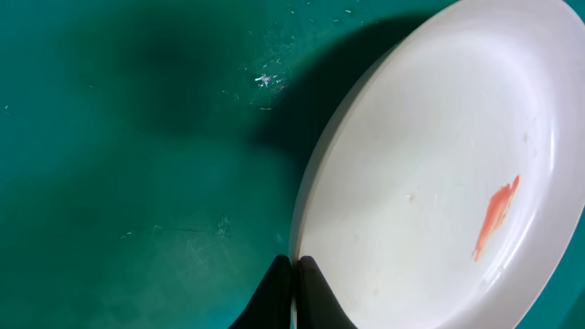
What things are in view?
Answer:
A white plate, a green surface, black gripper tips
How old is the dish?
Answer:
I can't tell its age from the photo.
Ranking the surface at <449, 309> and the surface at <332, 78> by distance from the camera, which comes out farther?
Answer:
The surface at <449, 309>.
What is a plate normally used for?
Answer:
Serving or holding food
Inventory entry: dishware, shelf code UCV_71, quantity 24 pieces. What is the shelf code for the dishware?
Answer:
The shelf code for the dishware is UCV_71.
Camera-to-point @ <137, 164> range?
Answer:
12.1 cm.
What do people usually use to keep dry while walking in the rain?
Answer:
An umbrella or a raincoat
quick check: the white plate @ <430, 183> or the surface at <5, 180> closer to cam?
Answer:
The surface at <5, 180>.
